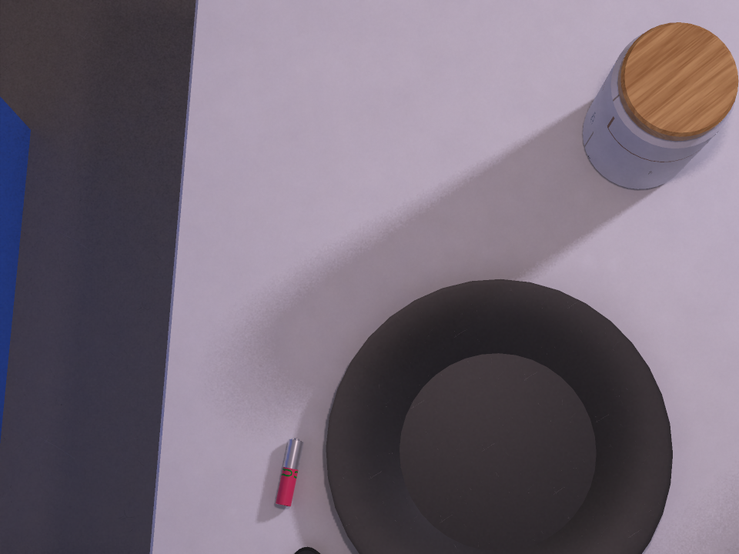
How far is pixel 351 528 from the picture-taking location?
101.8 cm

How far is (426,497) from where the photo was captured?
1033 millimetres

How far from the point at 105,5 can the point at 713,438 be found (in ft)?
3.15

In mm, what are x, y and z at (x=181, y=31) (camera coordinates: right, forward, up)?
(-210, 1728, 273)

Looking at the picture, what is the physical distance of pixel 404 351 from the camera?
1.04 metres

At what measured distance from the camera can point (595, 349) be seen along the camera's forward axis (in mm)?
1038

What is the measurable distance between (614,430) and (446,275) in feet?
0.50

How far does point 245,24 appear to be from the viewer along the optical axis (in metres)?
1.08

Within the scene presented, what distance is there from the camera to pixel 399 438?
1.04 meters

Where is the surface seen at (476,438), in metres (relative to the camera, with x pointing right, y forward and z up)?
(0.072, 1.038, -0.108)

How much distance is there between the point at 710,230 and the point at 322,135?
27.4 cm

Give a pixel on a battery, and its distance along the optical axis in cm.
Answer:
[289,472], 102.9 cm

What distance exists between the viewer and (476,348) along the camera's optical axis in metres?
1.04

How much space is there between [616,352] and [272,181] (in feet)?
0.86

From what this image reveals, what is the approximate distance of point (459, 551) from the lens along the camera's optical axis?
40.39 inches

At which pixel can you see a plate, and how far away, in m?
(499, 429), 1.039 m
